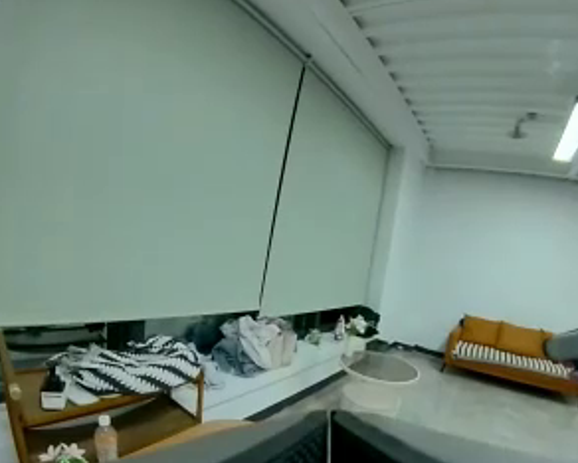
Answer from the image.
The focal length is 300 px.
Q1. Could you estimate how far point (331, 175) is from the camera, in m?
A1. 2.50 m

Q2. Find out if the orange sofa at pixel (517, 351) is farther than 1 m from the camera
A2. Yes

Q3. Along the viewing direction, how far away is point (92, 200), in m?
A3. 1.15 m

Q4. Estimate the true distance between point (331, 175) and point (305, 380). In m, please.
A4. 1.70 m

